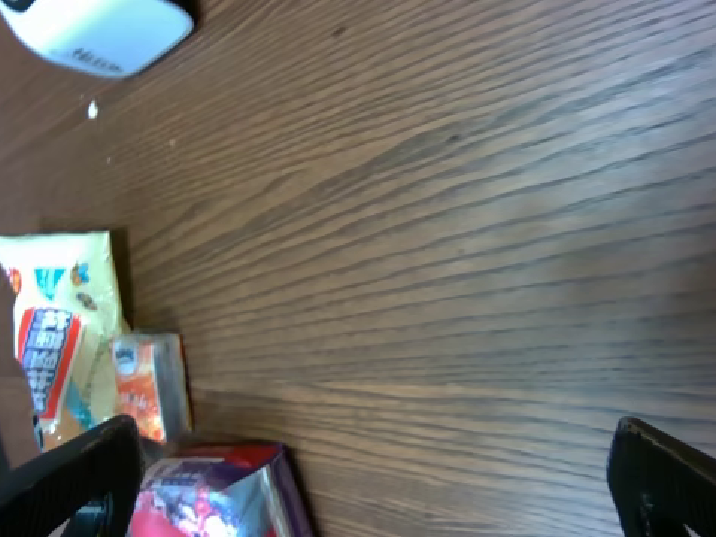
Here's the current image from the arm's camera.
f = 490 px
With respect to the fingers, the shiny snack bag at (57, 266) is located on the left.
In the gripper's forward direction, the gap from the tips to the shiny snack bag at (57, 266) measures 24.5 cm.
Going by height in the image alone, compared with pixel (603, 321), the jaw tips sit lower.
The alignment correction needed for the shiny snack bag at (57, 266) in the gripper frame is 23.2 cm to the left and 7.4 cm down.
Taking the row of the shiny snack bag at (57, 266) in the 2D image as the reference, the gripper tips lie below it.
